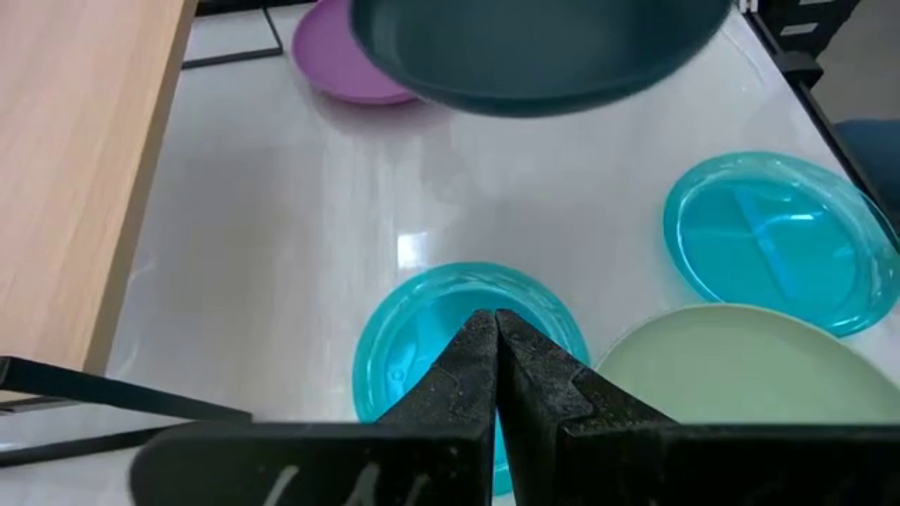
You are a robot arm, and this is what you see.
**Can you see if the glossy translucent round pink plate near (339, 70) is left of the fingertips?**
Yes.

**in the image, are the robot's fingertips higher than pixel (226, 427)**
Yes.

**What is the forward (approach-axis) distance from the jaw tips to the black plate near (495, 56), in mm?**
That'd be 147mm.

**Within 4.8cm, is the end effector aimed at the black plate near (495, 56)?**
No.

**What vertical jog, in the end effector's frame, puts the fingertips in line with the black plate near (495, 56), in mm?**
You'd move 72mm up.

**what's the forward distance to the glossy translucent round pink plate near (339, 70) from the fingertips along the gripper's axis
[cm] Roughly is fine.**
I'd say 39cm.

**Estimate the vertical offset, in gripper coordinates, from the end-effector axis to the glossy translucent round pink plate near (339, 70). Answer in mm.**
Move 75mm up.

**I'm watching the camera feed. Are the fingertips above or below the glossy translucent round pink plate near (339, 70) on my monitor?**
The fingertips appear below the glossy translucent round pink plate near (339, 70) in the frame.

